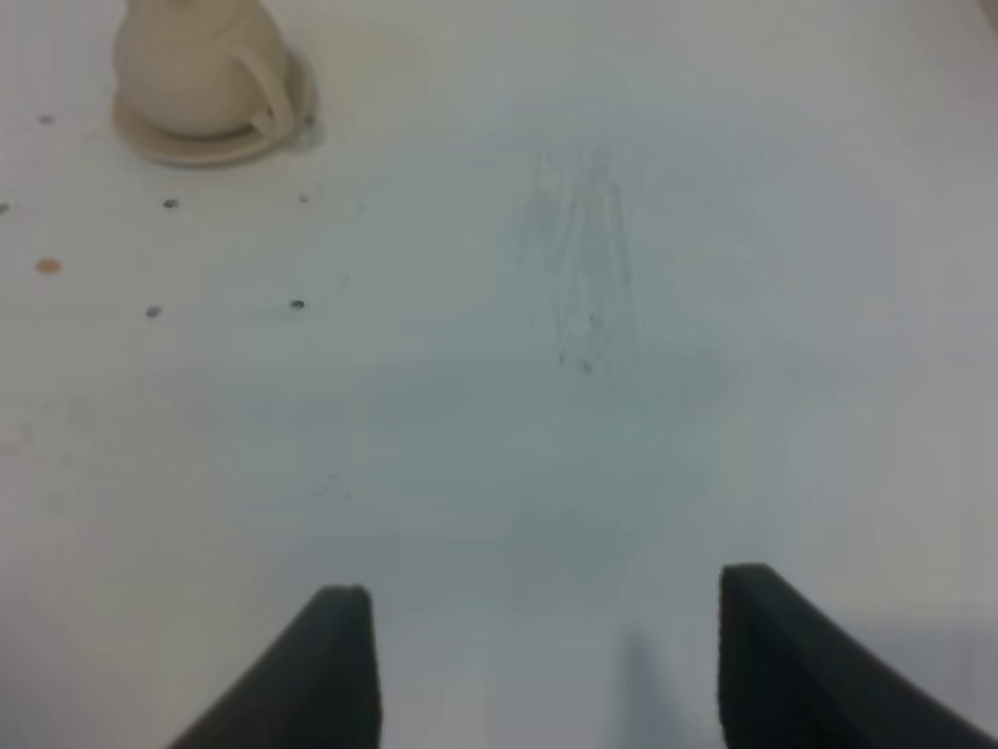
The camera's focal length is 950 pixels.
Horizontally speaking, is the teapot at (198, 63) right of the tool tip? No.
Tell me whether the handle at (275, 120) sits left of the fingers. Yes.
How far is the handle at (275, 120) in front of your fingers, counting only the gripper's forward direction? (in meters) 0.418 meters.
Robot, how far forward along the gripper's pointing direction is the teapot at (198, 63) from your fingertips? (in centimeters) 40.0 centimeters.
